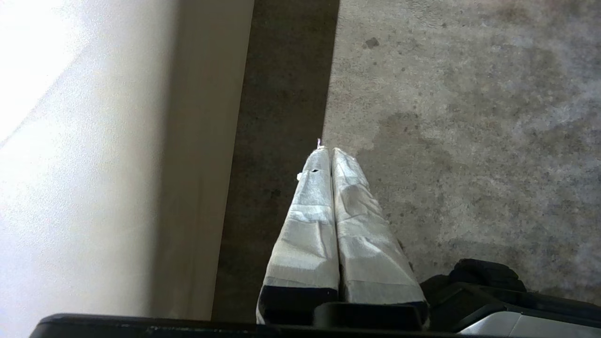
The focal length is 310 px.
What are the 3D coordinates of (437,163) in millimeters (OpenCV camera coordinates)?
(260, -21, 572)

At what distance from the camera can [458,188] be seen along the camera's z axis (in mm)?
574

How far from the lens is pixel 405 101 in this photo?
1.862 feet

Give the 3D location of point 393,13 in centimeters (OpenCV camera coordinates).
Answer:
(17.4, -30.1, 56.2)

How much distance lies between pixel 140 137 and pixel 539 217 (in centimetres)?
69.7

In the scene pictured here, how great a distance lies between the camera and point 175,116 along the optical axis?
0.541 feet

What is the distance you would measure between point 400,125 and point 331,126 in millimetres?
129

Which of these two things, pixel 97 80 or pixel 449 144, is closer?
pixel 97 80

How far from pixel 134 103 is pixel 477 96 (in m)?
0.605

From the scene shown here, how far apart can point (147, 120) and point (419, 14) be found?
581mm

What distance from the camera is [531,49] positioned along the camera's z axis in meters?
0.568

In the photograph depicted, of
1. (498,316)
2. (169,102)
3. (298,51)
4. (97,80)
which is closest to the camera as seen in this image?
(97,80)

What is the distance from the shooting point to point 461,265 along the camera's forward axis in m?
0.569

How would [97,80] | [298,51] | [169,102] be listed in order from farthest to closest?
[298,51]
[169,102]
[97,80]

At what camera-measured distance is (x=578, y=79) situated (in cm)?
57.1

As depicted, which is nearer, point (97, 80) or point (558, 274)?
point (97, 80)

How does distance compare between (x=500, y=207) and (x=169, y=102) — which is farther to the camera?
(x=500, y=207)

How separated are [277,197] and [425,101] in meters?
0.333

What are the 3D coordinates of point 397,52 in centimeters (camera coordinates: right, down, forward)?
(18.2, -22.9, 56.4)

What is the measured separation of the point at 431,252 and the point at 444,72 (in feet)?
1.125

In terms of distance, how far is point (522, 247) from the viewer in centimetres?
58.0

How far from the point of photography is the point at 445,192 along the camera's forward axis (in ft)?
1.884

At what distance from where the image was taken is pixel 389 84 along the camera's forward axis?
0.566 metres
